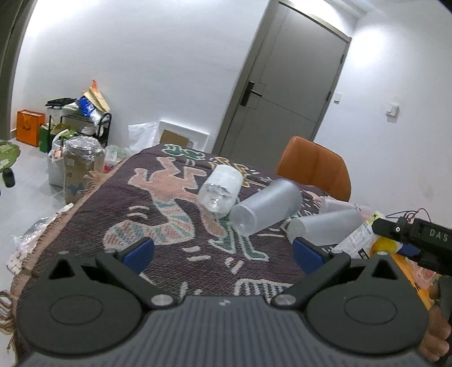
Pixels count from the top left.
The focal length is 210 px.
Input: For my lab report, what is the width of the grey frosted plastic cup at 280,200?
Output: 6.6cm
